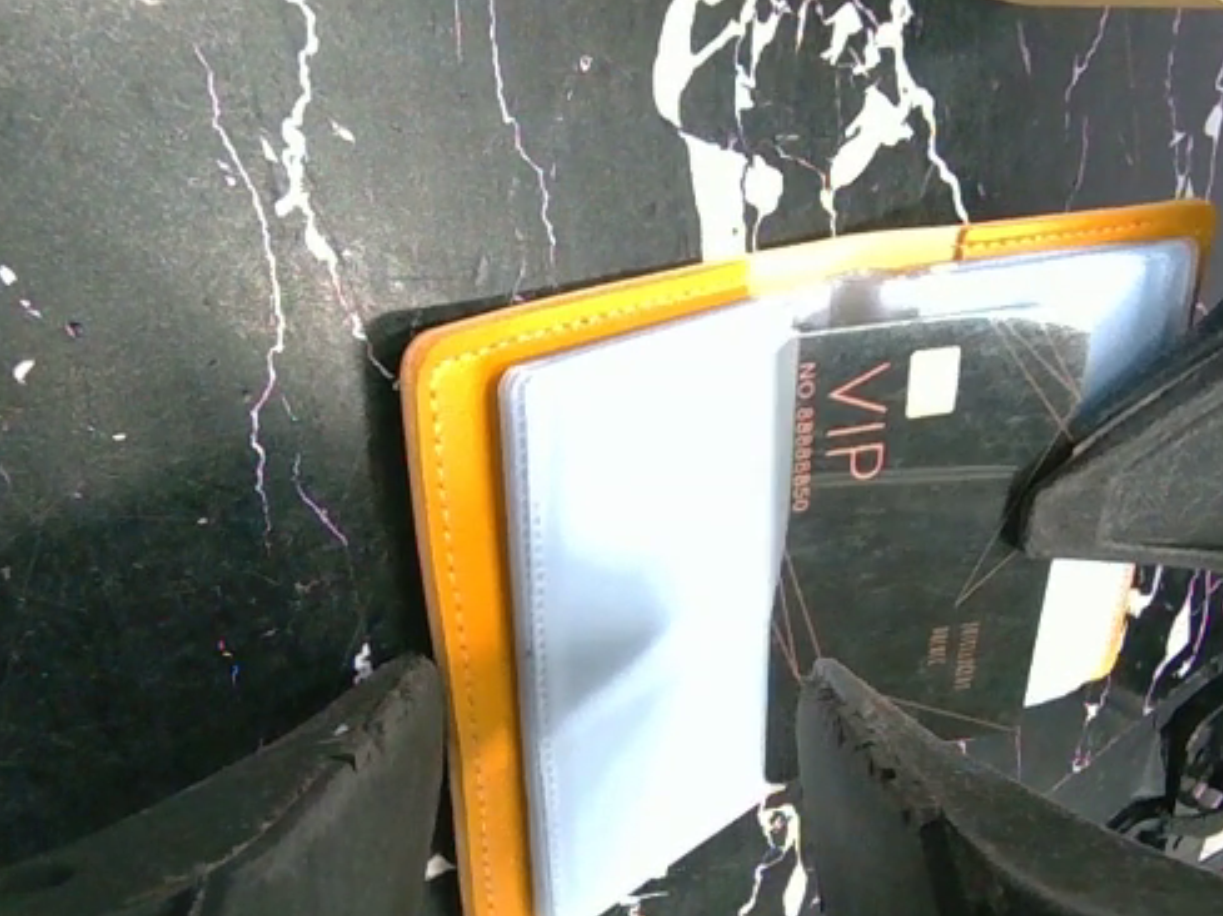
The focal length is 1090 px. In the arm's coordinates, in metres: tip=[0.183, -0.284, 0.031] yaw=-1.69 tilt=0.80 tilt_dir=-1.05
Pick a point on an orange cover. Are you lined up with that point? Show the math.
Orange cover: pixel (461, 359)
Spot straight below the gripper: (575, 649)
Error right in the image ≈ -0.014 m
Error up in the image ≈ 0.044 m
Image right, in the arm's axes = (cos(yaw), sin(yaw)) = (cos(-1.69), sin(-1.69)) = (-0.119, -0.993)
Image up, in the arm's axes = (-sin(yaw), cos(yaw)) = (0.993, -0.119)
Move = error right · image right + error up · image up = -0.014 · (-0.119, -0.993) + 0.044 · (0.993, -0.119) = (0.045, 0.009) m
Goal = tip + move = (0.183, -0.284) + (0.045, 0.009) = (0.228, -0.275) m
Length of the move = √(0.045² + 0.009²) = 0.046 m
Lined up (within 0.02 m)? 0.046 ≥ 0.02, so no
